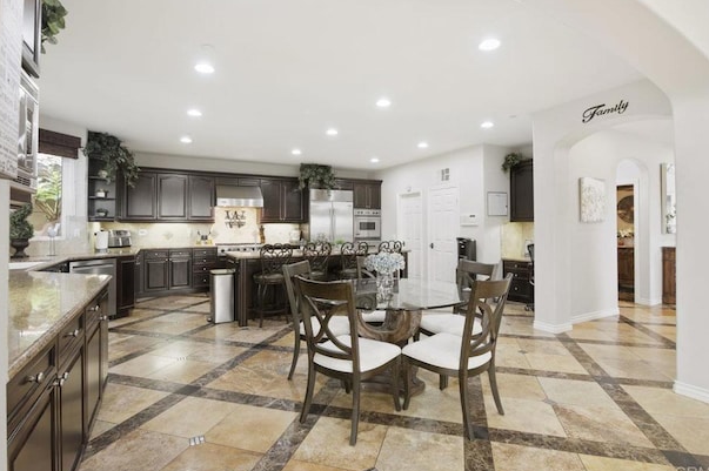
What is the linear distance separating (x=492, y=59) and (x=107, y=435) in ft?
13.0

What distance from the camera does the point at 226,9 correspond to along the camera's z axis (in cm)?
240

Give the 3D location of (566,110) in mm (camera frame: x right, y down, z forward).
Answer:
(2452, -1446, 4122)

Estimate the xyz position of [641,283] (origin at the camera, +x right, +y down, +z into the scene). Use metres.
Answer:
(4.71, 0.79, 5.88)

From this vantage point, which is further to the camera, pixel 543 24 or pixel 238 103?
pixel 238 103

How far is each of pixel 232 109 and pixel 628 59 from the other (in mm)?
3992

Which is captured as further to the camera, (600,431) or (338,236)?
(338,236)

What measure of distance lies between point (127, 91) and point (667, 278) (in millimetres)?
8155

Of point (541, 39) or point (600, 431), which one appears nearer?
point (600, 431)

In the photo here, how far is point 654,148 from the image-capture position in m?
5.79

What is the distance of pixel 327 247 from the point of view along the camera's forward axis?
18.0 feet

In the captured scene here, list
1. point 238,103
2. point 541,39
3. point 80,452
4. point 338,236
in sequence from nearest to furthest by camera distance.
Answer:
point 80,452
point 541,39
point 238,103
point 338,236

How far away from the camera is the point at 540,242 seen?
439 centimetres

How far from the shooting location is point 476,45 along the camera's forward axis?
9.36 feet

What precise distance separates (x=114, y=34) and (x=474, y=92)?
11.0 ft

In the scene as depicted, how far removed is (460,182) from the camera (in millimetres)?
6695

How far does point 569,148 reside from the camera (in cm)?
438

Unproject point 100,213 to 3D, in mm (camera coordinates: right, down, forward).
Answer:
(-4189, -372, 5934)

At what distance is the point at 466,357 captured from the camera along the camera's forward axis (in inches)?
86.8

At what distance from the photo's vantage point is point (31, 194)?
1.31m

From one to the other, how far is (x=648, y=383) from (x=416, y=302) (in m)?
2.10

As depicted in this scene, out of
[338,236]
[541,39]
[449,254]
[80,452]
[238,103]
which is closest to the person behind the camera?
[80,452]

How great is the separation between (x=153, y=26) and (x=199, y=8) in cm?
48
